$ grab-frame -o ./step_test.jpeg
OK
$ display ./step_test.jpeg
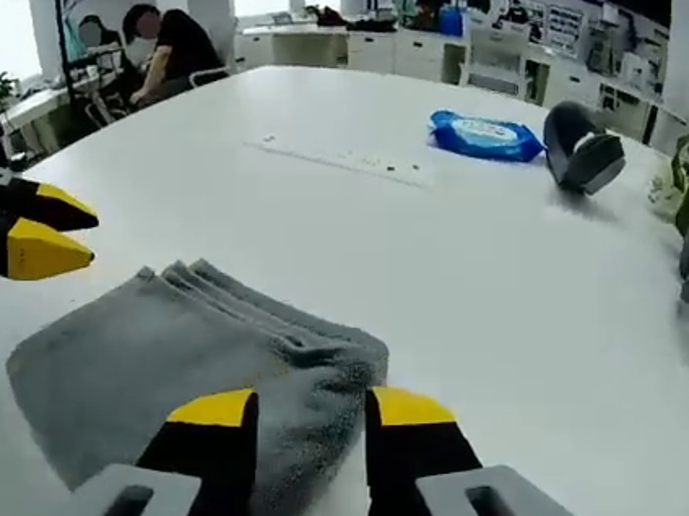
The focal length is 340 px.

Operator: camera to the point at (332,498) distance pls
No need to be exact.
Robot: ~148 millimetres
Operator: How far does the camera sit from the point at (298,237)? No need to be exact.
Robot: ~315 millimetres
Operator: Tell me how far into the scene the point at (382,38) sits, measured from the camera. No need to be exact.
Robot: ~2285 millimetres
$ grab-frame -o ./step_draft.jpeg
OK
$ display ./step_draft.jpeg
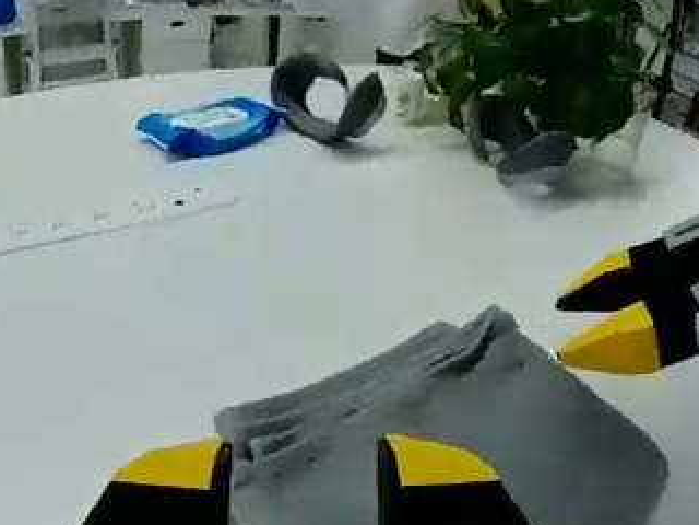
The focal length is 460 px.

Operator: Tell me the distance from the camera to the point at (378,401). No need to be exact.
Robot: ~231 millimetres
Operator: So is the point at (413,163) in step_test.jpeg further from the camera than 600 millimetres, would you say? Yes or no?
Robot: no
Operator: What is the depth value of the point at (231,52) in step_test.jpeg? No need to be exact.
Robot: ~2004 millimetres
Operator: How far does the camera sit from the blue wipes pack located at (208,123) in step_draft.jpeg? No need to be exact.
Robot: ~549 millimetres
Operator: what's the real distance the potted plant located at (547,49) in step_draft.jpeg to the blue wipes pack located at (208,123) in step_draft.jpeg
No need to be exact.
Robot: ~465 millimetres
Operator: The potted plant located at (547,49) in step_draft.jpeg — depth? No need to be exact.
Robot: ~541 millimetres
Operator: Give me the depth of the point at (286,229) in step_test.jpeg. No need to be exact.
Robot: ~323 millimetres
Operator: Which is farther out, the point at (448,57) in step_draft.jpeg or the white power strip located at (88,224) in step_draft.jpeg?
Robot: the point at (448,57) in step_draft.jpeg
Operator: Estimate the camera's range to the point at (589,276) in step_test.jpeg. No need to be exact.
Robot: ~277 millimetres
